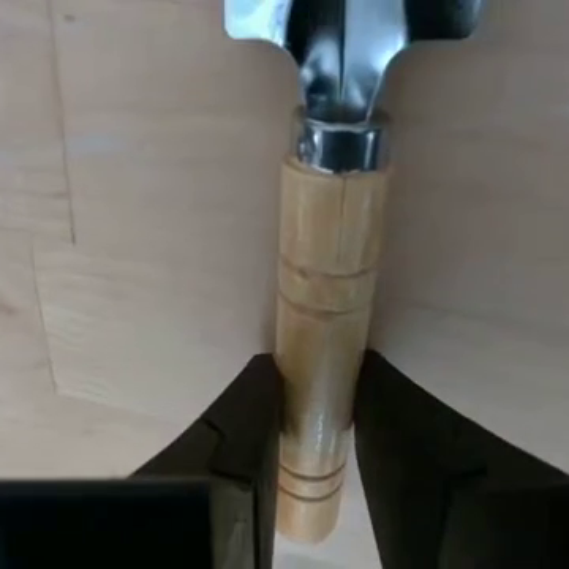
The wooden handle measures 0.016m across.
Measured point to point, the wooden-handled trowel at pixel (x=345, y=37) and the wooden handle at pixel (x=331, y=204) are 0.024m apart.
